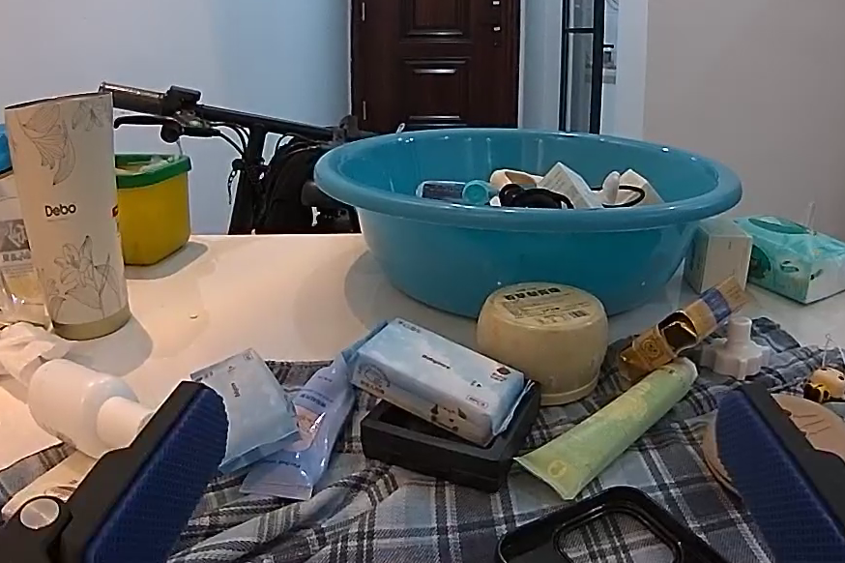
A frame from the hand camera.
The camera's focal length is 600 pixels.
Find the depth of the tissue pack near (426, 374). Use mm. Looks like 270 mm.
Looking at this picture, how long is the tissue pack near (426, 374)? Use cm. Approximately 7.9 cm.
